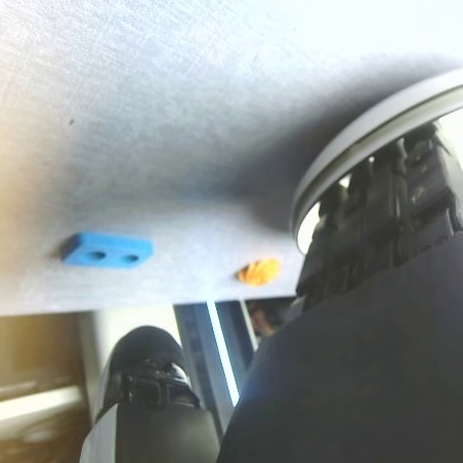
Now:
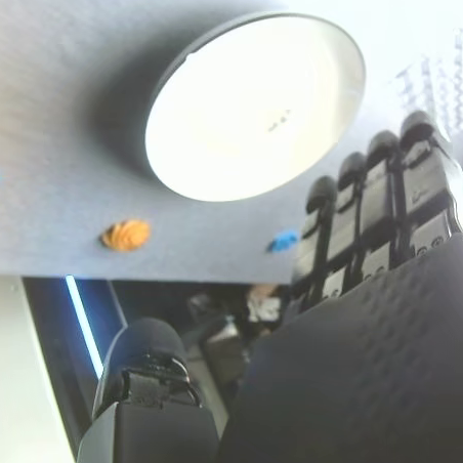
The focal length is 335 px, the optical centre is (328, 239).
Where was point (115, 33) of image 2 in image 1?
[270, 114]
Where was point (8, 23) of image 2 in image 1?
[163, 123]
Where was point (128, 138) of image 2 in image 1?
[271, 201]
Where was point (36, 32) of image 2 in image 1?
[190, 127]
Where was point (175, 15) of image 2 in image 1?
[338, 84]
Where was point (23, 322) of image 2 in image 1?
[166, 312]
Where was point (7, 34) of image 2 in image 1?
[162, 133]
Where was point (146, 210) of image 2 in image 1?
[279, 250]
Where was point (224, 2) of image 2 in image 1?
[398, 59]
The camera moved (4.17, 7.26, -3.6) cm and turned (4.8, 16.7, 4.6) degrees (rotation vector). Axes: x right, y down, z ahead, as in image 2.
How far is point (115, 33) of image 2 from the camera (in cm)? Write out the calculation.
Match in image 1: (270, 114)
Lens distortion: small
Corrected for the turn = (270, 114) rotated by (-4.8, -16.7, -4.6) degrees = (154, 144)
Parallax in y = 144 - 33 = 111 px
Pixels from centre = 144 - 239 = -95 px
Depth = (focal length × move down - pixels from centre × move ahead) / parallax = (335 × 7.26 - (-95) × (-3.6)) / 111 = (2432.1 - 342) / 111 = 2090.1 / 111 = 18.8 cm
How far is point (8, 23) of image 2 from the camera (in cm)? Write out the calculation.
Match in image 1: (163, 123)
Lens distortion: too large to triangulate
Estimated depth ≈ 15.4 cm
